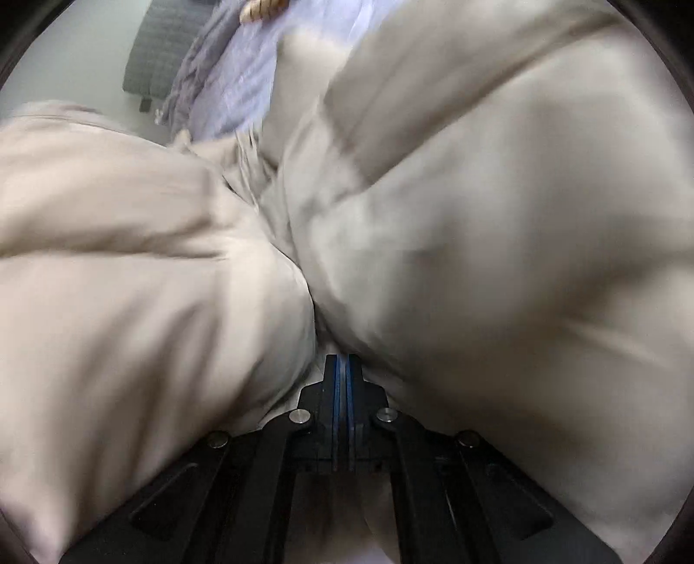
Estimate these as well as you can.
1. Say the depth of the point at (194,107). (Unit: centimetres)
79.6
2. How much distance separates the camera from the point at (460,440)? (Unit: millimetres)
63
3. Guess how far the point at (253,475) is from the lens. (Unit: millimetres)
50
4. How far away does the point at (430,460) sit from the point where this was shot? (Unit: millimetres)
55
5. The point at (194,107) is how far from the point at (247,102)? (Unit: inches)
31.0
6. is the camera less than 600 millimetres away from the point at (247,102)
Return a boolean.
true
